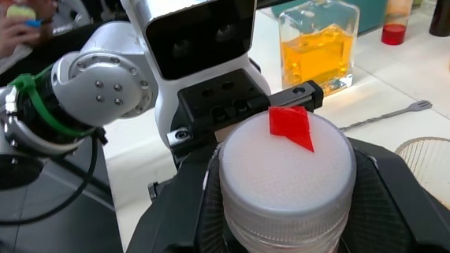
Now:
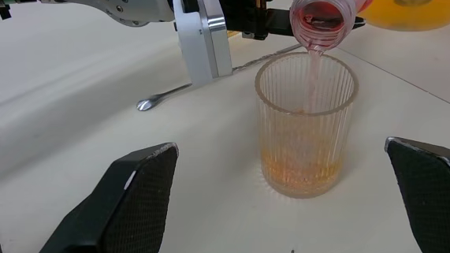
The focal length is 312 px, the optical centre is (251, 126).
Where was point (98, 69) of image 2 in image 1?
hidden
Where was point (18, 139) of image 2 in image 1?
[149, 176]
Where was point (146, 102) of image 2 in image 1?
hidden
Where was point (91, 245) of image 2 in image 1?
on the gripper
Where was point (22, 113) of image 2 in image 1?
[150, 151]
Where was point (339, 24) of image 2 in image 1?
moved
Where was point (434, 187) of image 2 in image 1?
on the gripper
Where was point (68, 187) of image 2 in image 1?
hidden
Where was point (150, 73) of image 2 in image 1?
hidden
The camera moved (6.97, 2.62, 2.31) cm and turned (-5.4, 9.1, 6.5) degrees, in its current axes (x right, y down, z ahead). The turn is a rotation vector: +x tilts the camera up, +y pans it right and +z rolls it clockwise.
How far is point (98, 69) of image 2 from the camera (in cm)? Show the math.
In image 1: hidden, so can't triangulate
Estimated depth ~ 38.6 cm
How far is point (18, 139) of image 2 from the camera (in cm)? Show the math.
In image 1: (149, 176)
Lens distortion: small
With the camera's turn undone = (149, 176) rotated by (5.4, -9.1, -6.5) degrees = (98, 163)
Shift in x = 98 - 18 = 80 px
Pixels from centre = 98 - 251 = -153 px
Depth = (focal length * move right - pixels from centre * move ahead) / shift = (312 * 6.97 - (-153) * 2.31) / 80 = (2174.64 - (-353.43)) / 80 = 2528.07 / 80 = 31.6 cm
